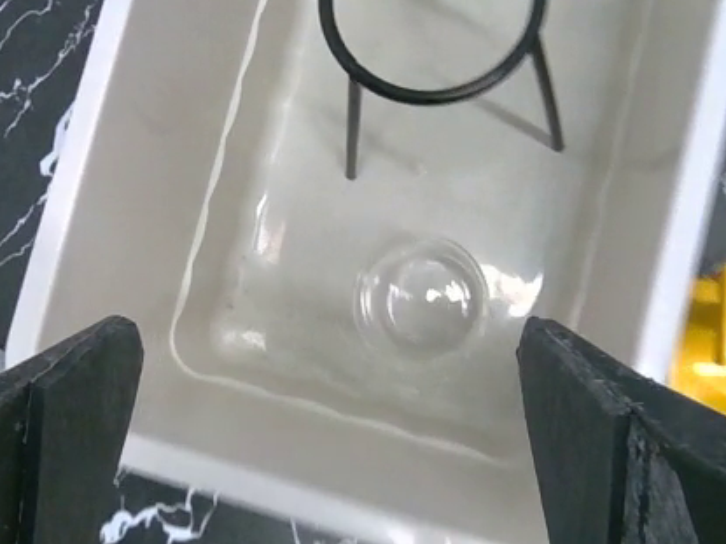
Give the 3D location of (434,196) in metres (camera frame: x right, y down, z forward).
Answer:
(0.036, -0.039, 0.387)

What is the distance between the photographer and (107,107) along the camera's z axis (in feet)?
0.871

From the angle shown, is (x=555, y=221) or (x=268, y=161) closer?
(x=555, y=221)

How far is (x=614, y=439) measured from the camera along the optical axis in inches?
3.73

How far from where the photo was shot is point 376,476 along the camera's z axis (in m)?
0.282

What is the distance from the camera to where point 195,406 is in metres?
0.310

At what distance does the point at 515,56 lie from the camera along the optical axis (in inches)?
10.30

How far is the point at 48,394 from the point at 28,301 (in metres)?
0.172

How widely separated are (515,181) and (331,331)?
0.394 ft

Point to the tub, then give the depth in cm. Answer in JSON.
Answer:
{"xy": [707, 149], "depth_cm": 23.3}

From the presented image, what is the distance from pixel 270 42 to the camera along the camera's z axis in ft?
1.266

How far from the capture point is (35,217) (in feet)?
1.379

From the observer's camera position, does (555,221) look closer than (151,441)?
No

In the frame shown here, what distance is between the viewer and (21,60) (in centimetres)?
42.7

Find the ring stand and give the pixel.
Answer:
(431, 98)

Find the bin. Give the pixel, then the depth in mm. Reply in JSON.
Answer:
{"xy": [121, 167], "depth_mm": 283}

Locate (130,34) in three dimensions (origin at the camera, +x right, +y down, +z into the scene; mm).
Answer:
(-83, -85, 267)

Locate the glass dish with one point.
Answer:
(418, 301)

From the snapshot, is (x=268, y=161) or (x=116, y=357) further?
(x=268, y=161)

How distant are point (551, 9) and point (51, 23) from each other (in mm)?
278

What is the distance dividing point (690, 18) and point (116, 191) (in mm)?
220
